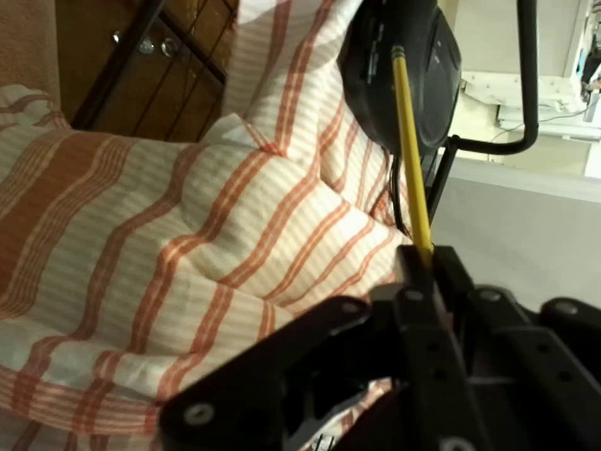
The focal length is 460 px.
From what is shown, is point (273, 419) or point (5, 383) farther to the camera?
point (5, 383)

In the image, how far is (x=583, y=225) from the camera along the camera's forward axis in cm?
104.7

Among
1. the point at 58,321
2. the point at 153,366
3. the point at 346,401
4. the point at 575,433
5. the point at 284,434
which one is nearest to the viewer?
the point at 575,433

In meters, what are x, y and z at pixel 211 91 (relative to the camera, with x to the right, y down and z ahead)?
(-0.121, -0.185, 0.650)

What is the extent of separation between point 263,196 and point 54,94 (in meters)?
0.342

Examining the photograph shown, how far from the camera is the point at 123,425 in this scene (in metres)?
0.202

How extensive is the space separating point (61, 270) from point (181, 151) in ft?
0.265

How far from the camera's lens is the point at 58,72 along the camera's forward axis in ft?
1.533

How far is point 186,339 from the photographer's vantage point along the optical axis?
21.3cm

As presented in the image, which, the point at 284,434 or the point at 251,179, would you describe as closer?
the point at 284,434

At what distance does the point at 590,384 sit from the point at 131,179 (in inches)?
8.51

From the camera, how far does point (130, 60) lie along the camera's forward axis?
0.361m

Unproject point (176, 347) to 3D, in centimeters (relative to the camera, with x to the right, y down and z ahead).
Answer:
(-5.5, 5.5, 21.1)

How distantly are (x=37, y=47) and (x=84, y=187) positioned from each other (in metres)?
0.284

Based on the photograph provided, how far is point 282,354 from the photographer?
3.97 inches

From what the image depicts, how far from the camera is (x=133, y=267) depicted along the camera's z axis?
0.724 ft

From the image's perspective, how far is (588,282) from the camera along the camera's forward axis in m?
1.072
